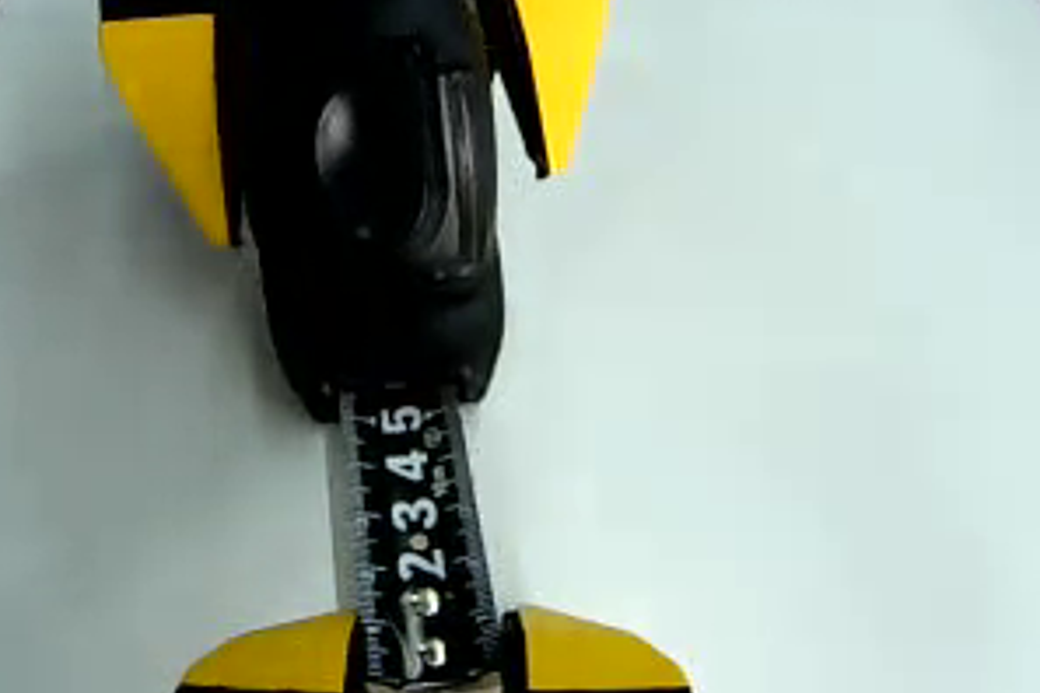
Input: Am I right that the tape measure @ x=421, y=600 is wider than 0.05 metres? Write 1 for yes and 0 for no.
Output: 0
